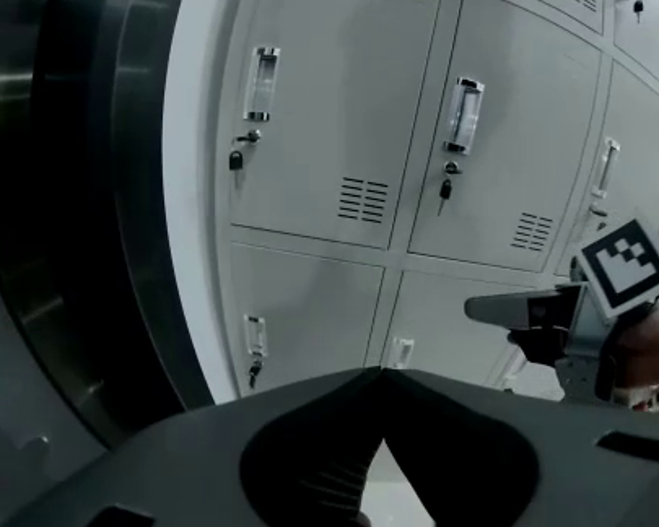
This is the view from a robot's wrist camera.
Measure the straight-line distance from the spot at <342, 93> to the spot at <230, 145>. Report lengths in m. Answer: Approximately 0.183 m
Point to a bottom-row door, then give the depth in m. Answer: <427, 313>, 0.386 m
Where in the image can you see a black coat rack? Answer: Not in view
